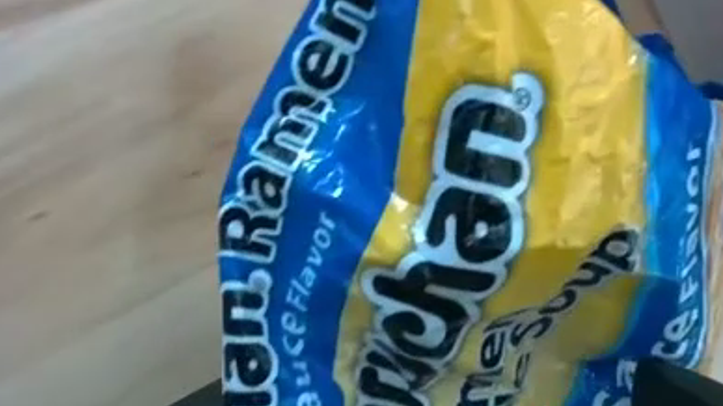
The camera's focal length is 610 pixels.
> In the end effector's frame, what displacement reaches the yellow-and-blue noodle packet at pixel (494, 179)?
Right by 0 mm; up by 42 mm; back by 27 mm
